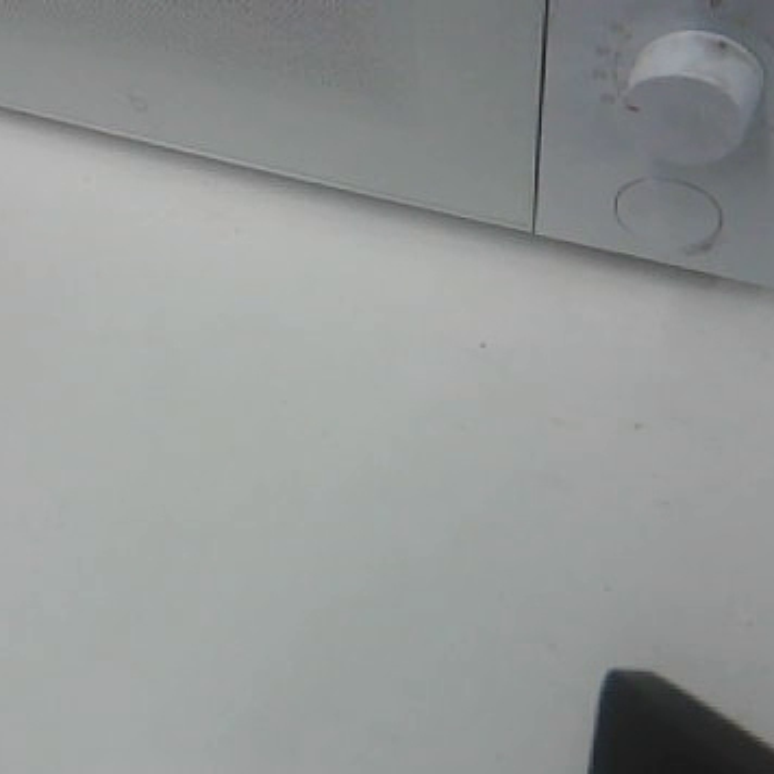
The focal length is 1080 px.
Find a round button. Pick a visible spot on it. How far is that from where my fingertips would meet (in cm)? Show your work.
Where the fingertips would meet: at (237, 764), depth ≈ 12.0 cm
Round button: at (672, 216), depth ≈ 36.6 cm
Ahead = object depth − fingertip depth = 36.6 − 12.0 = 24.6 cm
Right of the fingertips ≈ 14.6 cm
Down from the fingertips ≈ -12.0 cm
Distance = √(ahead² + right² + down²) = √(24.6² + 14.6² + (-12.0)²) = 31.0 cm
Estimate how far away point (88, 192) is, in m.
0.494
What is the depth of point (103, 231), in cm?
48.3
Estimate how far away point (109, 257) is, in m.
0.476
